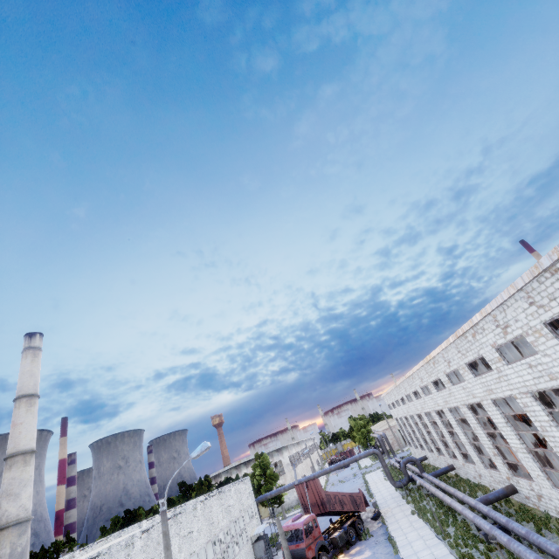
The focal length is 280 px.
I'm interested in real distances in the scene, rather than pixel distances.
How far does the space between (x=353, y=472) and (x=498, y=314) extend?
6341cm

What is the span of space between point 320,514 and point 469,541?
43.7 feet

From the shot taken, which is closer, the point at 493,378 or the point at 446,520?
the point at 493,378

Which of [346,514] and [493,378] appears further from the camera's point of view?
[346,514]

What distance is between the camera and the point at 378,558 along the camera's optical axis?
69.3 feet

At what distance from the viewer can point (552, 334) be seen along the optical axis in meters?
12.0

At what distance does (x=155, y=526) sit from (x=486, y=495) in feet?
76.6

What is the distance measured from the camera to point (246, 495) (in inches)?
1297

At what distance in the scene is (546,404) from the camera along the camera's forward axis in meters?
15.0

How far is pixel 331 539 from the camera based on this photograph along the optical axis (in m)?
24.3

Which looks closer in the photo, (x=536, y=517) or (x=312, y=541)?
(x=536, y=517)

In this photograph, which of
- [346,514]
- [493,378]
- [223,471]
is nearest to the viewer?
[493,378]

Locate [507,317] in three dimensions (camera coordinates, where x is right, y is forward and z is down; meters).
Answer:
(11.52, 14.16, 1.92)

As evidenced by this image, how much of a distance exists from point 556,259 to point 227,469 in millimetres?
64352

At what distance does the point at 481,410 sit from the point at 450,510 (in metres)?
8.83

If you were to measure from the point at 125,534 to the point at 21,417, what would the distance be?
64.9 feet

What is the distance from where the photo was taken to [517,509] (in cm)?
1931

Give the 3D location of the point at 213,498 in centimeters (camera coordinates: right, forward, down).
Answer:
(-610, 2588, 2026)

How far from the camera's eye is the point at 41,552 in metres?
34.9

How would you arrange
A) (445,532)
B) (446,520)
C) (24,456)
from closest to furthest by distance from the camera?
(445,532) < (446,520) < (24,456)

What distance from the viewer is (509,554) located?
15391 millimetres

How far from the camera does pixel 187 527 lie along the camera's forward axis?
20.8 metres

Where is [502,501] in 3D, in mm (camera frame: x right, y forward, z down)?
(16792, 21031, 16726)
